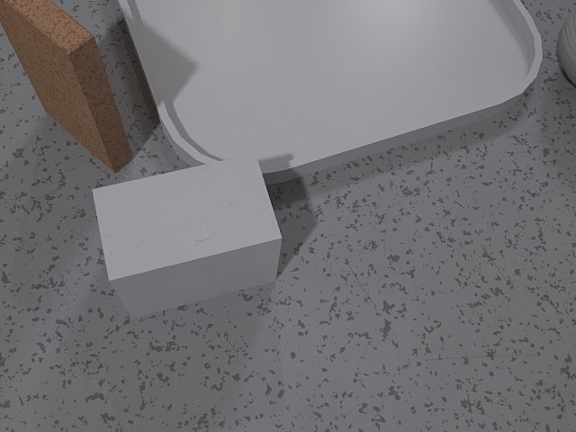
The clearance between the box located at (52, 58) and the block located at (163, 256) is 3.4 centimetres.
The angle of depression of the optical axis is 65°.
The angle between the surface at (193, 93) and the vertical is 90°.
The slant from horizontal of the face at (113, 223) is 0°.
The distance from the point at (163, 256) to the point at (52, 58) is 8.8 centimetres.
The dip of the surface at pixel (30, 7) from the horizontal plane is 0°.
